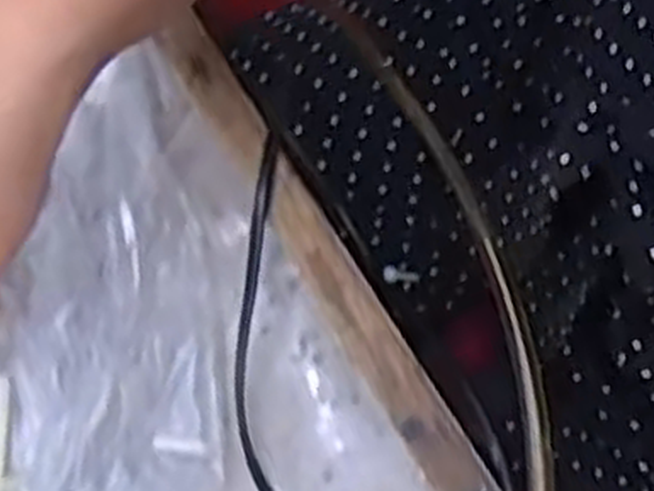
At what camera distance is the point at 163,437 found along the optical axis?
0.431 metres

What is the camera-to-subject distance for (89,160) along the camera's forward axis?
0.458 m

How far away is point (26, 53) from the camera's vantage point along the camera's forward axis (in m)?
0.347

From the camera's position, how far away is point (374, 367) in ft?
1.333

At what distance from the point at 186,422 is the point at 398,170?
0.168 metres

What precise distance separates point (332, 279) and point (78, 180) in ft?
0.354

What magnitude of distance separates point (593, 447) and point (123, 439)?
8.18 inches

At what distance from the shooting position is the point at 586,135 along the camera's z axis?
364mm

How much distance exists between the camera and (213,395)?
43.1 cm

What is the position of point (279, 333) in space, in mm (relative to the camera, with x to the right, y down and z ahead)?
(-17, 33, 437)

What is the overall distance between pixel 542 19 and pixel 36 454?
277 mm

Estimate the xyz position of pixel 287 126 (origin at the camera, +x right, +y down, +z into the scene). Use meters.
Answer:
(-0.018, -0.056, 0.546)

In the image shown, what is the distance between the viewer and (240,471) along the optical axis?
1.387 feet

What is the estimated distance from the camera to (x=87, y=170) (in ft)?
1.505

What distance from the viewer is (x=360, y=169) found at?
1.765ft

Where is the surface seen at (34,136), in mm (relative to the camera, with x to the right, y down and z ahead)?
(-88, -33, 360)
